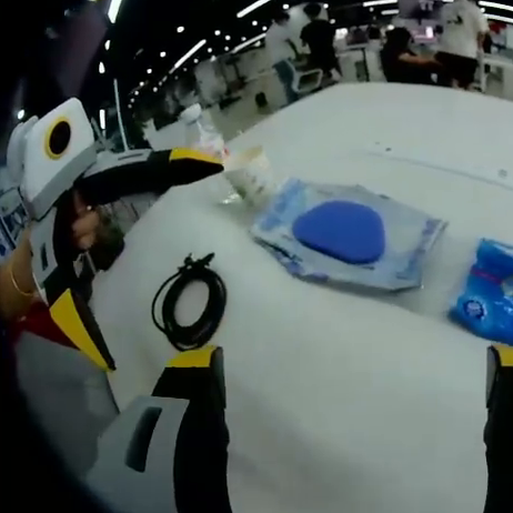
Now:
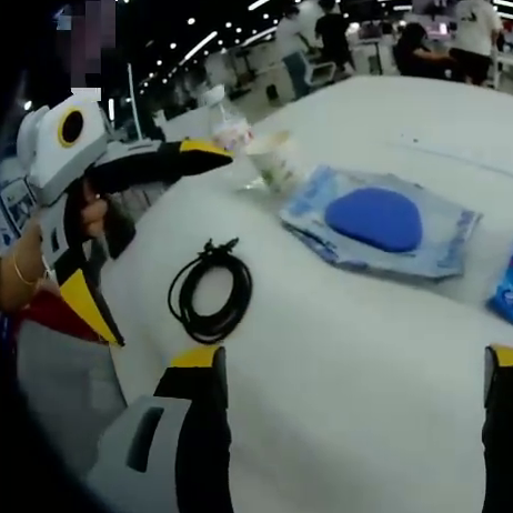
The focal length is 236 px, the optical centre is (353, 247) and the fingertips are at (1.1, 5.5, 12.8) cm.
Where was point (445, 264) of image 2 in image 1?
[404, 276]
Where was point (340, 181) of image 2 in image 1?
[309, 194]
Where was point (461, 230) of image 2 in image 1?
[424, 240]
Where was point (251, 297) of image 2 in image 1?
[225, 309]
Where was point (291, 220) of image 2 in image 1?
[262, 235]
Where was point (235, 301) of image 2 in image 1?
[211, 313]
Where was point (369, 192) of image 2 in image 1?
[336, 205]
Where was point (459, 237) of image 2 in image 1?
[421, 247]
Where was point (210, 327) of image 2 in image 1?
[190, 336]
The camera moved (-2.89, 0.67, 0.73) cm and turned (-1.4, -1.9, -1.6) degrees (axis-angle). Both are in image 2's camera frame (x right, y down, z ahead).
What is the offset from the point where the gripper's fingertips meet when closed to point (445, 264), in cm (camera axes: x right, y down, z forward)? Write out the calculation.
Match in image 1: (404, 276)
Lens distortion: too large to triangulate
Depth ≈ 18.8 cm
Right of the camera ≈ 7.8 cm
Down from the camera ≈ 1.4 cm
From the fingertips = (right, down, depth) − fingertips = (7.8, 1.4, 18.8) − (1.1, 5.5, 12.8) = (6.7, -4.1, 6.0) cm
Would closing now pinch that exact spot? no
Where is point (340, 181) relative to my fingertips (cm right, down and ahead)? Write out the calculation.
Match in image 1: (309, 194)
Lens distortion: small
With the camera's turn undone = (309, 194) rotated by (1.4, 1.9, 1.6) degrees = (318, 187)
Parallax in x = 318 − 340 = -22 px
Pixels from centre = 318 − 353 = -35 px
Depth = (focal length × move right − pixels from centre × move ahead) / parallax = (236 × (-2.89) − (-35) × 0.73) / (-22) = (-682.04 − (-25.55)) / (-22) = -656.49 / (-22) = 29.8 cm
Right of the camera ≈ -1.7 cm
Down from the camera ≈ -8.6 cm
From the fingertips = (right, down, depth) − fingertips = (-1.7, -8.6, 29.8) − (1.1, 5.5, 12.8) = (-2.8, -14.1, 17.0) cm
Would closing now pinch that exact spot? no
